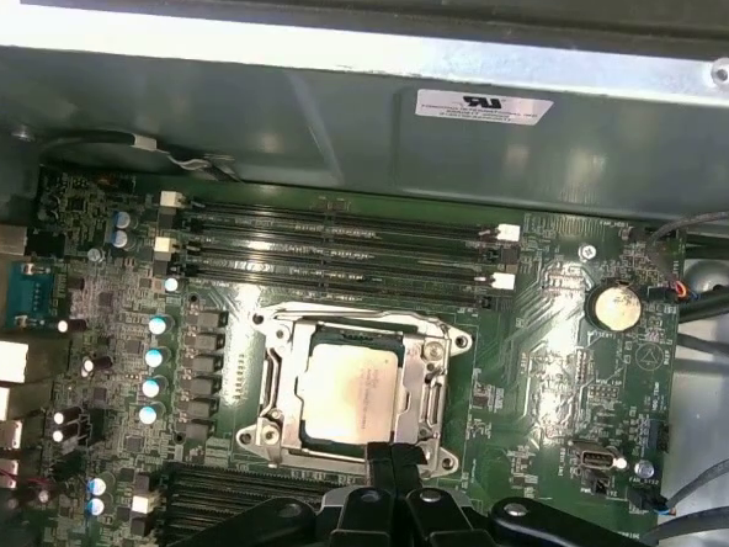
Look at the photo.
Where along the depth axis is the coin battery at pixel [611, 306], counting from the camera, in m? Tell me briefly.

The coin battery at pixel [611, 306] sits 0.218 meters from the camera.

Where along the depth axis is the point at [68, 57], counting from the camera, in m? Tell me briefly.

The point at [68, 57] sits 0.084 meters from the camera.

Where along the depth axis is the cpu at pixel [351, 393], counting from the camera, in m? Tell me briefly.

The cpu at pixel [351, 393] sits 0.220 meters from the camera.

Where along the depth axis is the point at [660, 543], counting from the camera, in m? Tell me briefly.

The point at [660, 543] sits 0.229 meters from the camera.

